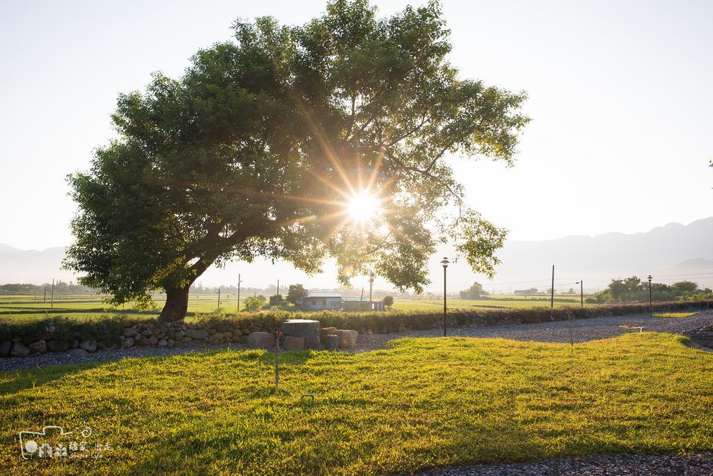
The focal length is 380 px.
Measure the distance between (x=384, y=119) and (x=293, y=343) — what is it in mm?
10072

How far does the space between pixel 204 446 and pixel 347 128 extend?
13.6 meters

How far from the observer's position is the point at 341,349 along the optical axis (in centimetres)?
1470

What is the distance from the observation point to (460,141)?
15867 millimetres

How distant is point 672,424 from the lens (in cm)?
669

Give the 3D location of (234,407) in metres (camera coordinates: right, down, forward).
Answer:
(-2.35, 3.25, 7.34)

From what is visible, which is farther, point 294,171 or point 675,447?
point 294,171

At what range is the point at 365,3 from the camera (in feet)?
54.8

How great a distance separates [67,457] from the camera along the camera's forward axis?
5324mm

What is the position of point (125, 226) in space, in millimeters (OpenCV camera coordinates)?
(-8998, -434, 14914)

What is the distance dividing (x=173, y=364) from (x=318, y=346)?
518 cm

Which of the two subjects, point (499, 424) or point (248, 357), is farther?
point (248, 357)

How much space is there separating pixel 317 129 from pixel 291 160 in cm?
180

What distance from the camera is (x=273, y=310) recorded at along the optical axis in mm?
19359

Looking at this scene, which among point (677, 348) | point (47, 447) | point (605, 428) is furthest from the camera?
point (677, 348)

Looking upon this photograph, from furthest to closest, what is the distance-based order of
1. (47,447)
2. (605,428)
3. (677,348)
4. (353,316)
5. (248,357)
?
1. (353,316)
2. (677,348)
3. (248,357)
4. (605,428)
5. (47,447)

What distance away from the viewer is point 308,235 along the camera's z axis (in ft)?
51.4

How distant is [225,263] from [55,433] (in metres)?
12.5

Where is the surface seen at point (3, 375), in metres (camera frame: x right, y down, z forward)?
(-8.73, 3.41, 9.47)

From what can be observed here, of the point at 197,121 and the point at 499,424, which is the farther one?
the point at 197,121

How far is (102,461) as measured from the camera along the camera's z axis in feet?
17.1

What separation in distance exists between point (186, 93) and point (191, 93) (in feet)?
1.22

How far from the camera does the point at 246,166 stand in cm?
1504
